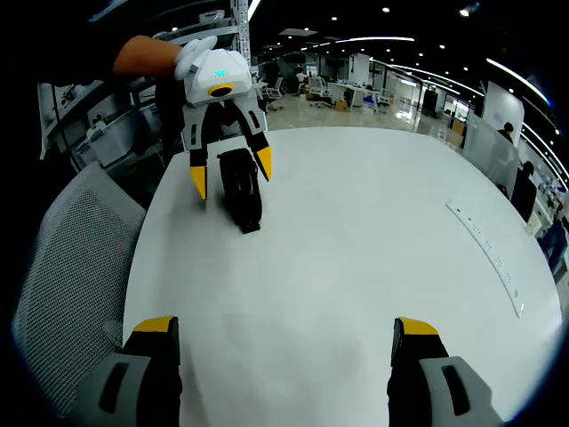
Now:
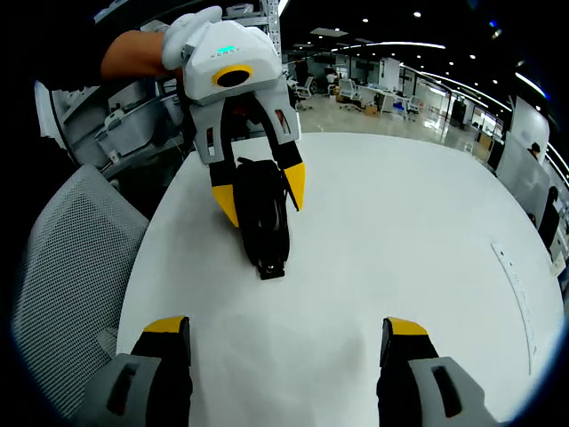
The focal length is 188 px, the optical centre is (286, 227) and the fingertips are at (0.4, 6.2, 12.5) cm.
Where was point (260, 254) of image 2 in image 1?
[241, 215]
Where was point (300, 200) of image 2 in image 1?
[270, 173]
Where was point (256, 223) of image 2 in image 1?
[237, 187]
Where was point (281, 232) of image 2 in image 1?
[255, 196]
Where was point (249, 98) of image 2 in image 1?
[229, 103]
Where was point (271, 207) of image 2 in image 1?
[249, 176]
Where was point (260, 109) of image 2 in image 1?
[237, 110]
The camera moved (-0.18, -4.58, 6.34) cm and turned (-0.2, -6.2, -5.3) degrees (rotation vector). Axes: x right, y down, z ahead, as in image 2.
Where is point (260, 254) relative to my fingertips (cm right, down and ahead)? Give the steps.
Same point in image 1: (241, 215)
Lens distortion: small
With the camera's turn undone = (241, 215) rotated by (0.2, 6.2, 5.3) degrees = (263, 211)
Parallax in y = 211 − 254 = -43 px
Pixels from centre = 211 − 227 = -16 px
Depth = (focal length × move down − pixels from centre × move ahead) ÷ parallax = (188 × (-4.58) − (-16) × 6.34) ÷ (-43) = (-861.04 − (-101.44)) ÷ (-43) = -759.6 ÷ (-43) = 17.7 cm
Right of the camera ≈ -2.4 cm
Down from the camera ≈ 2.7 cm
Offset = (right, down, depth) − fingertips = (-2.4, 2.7, 17.7) − (0.4, 6.2, 12.5) = (-2.8, -3.5, 5.2) cm
Between the fingers? no
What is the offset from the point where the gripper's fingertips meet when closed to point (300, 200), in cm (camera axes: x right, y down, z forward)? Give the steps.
Same point in image 1: (270, 173)
Lens distortion: too large to triangulate
Depth ≈ 17.8 cm
Right of the camera = (x − centre x) × depth ÷ focal length = (300 − 286) × 17.8 ÷ 188 = 1.3 cm
Down from the camera = (y − centre y) × depth ÷ focal length = (200 − 227) × 17.8 ÷ 188 = -2.6 cm
Offset = (right, down, depth) − fingertips = (1.3, -2.6, 17.8) − (0.4, 6.2, 12.5) = (0.9, -8.8, 5.3) cm
Between the fingers? no
